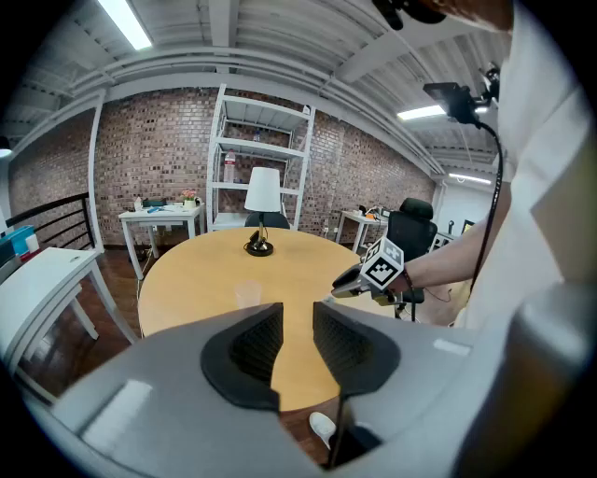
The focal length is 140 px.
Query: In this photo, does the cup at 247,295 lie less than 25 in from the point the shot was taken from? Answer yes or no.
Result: yes
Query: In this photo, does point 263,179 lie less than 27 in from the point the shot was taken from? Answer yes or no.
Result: yes
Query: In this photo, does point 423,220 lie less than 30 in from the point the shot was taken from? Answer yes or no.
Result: no
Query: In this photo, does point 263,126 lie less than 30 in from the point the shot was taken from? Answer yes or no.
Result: no
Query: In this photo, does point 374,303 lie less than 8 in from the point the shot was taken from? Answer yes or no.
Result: no
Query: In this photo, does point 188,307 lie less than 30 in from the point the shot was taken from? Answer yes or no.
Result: yes
